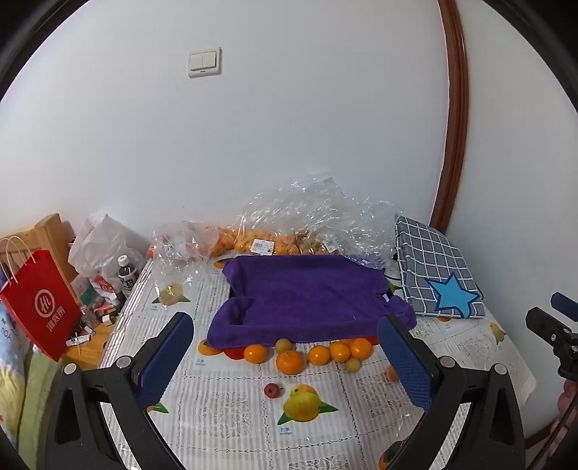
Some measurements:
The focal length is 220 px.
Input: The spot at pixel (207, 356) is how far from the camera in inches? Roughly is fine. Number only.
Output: 13
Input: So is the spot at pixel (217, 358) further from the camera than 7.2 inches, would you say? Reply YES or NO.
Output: YES
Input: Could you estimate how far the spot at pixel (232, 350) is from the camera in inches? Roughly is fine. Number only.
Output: 13
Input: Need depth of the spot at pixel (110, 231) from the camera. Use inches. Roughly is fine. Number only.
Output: 19
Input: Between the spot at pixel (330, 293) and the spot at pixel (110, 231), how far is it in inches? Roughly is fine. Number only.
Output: 24
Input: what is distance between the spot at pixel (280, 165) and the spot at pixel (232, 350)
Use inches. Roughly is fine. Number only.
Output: 19
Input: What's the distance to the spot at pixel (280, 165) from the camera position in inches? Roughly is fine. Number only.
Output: 23
